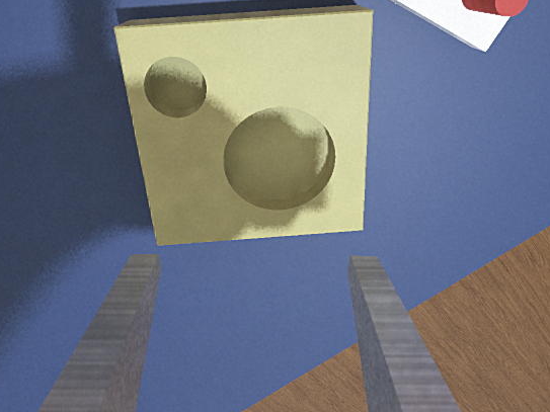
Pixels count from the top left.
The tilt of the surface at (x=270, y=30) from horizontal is 0 degrees.
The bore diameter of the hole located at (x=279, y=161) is 0.037 meters.
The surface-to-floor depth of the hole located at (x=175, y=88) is 0.009 meters.
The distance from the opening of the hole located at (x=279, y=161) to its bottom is 0.007 meters.
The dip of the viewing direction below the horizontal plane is 60 degrees.
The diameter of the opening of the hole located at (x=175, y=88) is 0.019 meters.
